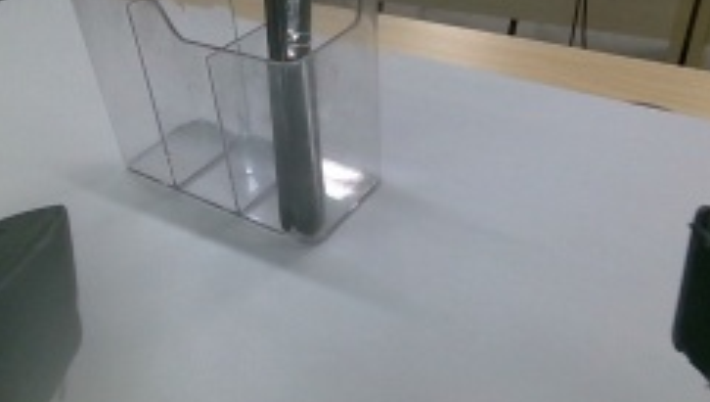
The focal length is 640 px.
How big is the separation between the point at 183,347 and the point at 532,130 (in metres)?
0.205

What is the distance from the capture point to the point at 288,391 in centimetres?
21.5

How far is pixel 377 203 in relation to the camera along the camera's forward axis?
292mm

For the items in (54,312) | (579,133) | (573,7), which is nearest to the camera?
(54,312)

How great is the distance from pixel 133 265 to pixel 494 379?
0.154 meters

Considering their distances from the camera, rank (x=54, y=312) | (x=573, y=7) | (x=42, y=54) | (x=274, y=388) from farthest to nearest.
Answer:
(x=573, y=7) > (x=42, y=54) > (x=274, y=388) > (x=54, y=312)

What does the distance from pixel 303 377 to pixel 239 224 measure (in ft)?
0.297

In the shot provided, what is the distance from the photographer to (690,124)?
12.95 inches

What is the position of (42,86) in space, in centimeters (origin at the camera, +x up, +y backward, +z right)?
(7.6, -41.2, -20.9)

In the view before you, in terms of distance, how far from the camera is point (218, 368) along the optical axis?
22.4 cm

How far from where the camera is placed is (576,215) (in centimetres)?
27.8

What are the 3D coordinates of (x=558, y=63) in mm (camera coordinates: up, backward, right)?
(94, -441, 139)

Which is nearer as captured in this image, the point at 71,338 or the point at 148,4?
the point at 71,338

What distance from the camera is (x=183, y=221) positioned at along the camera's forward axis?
0.955 feet

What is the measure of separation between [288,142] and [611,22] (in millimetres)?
1347

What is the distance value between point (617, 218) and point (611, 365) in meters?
0.079

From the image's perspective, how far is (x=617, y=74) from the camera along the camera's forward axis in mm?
423

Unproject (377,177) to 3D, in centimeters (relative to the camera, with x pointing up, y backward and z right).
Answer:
(1.1, -29.9, 1.0)

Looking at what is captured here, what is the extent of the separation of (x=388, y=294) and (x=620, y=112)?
0.582ft

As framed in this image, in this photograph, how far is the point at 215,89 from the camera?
247 mm

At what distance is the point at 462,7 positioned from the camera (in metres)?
1.539

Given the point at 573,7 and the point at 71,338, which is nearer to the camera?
the point at 71,338
